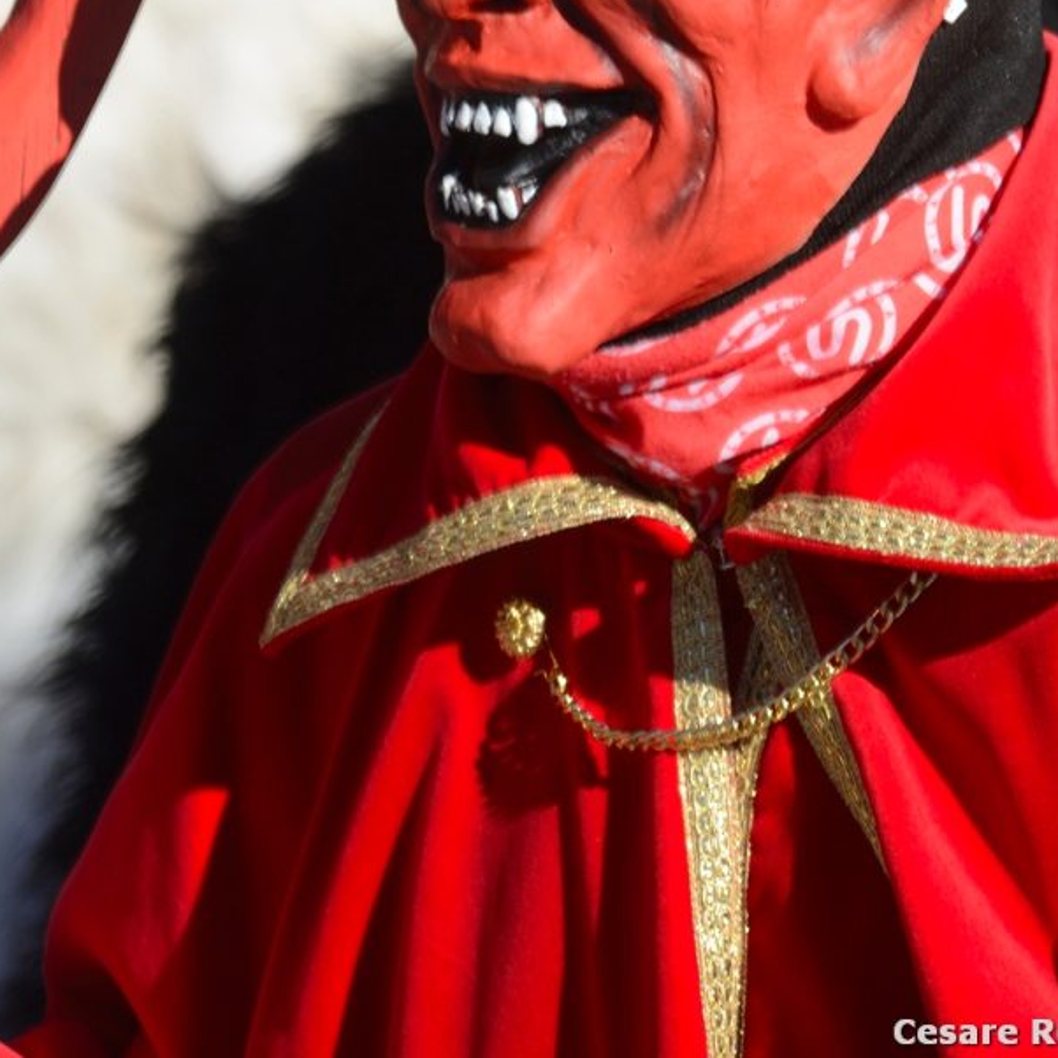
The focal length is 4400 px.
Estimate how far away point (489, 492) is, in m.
1.347
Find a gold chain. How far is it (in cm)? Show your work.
Pixel: (719, 731)
Edge pixels: (550, 691), (928, 587)
Size in pixels = √((928 − 550)² + (691 − 587)²) = 392 px
Real size ≈ 11.7 cm
Distance from the camera = focal length × real size ÷ size in pixels = 4400 × 11.7 ÷ 392 = 131.3 cm
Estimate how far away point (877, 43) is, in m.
1.275
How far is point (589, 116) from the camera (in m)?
1.292
